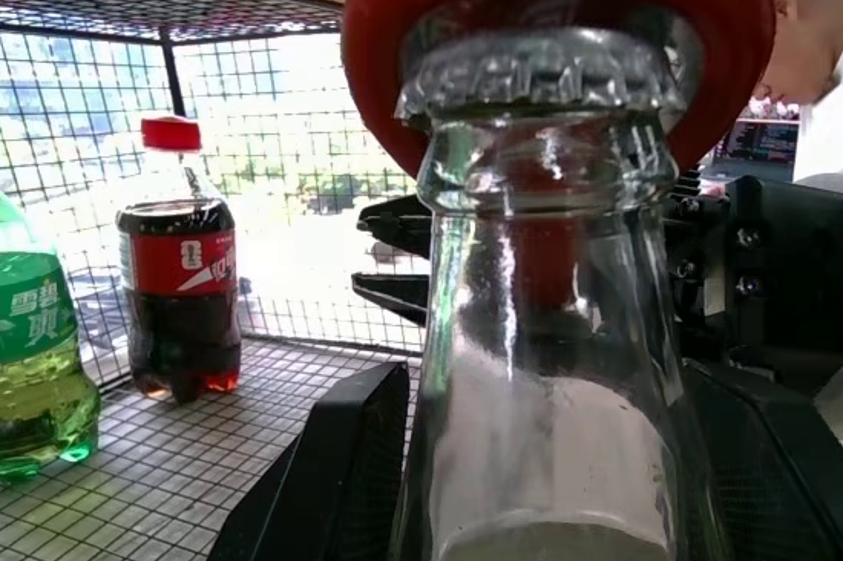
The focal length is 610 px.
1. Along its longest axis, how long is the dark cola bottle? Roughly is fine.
around 6 inches
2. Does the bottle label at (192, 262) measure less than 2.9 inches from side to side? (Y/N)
Y
